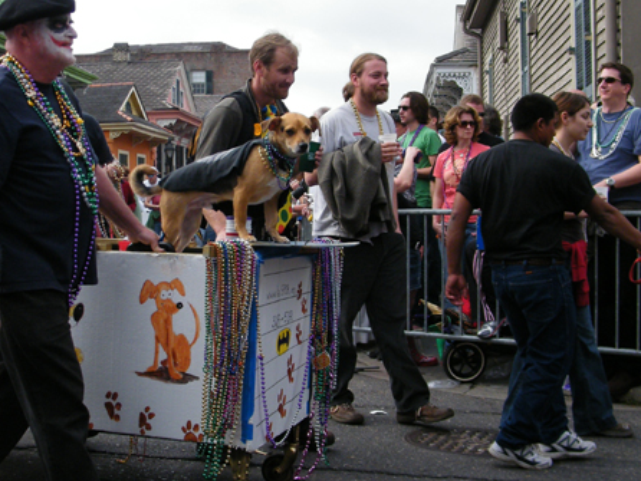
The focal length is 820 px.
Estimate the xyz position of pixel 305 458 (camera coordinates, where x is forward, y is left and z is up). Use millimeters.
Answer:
(4386, 87, -1139)

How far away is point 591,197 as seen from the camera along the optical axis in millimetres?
4405

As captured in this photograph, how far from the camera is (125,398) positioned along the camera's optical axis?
345cm

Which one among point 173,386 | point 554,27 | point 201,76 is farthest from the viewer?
point 201,76

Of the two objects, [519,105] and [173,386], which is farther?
[519,105]

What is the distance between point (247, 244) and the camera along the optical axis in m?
3.32

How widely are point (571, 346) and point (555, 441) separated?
54cm

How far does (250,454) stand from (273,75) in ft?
5.78

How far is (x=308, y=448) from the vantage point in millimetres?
4345

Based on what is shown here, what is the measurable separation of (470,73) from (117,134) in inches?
565

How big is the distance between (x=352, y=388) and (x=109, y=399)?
9.92 ft

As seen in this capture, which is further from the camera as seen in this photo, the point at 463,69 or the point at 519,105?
the point at 463,69

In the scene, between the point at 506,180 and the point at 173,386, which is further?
the point at 506,180

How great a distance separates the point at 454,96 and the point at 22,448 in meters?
17.5

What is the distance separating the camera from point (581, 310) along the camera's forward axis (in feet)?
17.1

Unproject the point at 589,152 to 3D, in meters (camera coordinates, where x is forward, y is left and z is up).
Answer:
(6.26, -1.96, 0.65)

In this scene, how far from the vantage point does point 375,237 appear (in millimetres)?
5037

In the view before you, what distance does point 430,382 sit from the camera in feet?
22.0

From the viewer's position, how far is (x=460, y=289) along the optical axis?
466cm

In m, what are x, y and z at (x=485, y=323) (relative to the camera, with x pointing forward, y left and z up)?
(6.56, -1.25, -0.64)

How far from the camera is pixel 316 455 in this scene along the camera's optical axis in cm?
431

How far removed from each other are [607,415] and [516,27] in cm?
1229

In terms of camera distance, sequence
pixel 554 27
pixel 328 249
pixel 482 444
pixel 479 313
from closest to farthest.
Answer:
1. pixel 328 249
2. pixel 482 444
3. pixel 479 313
4. pixel 554 27
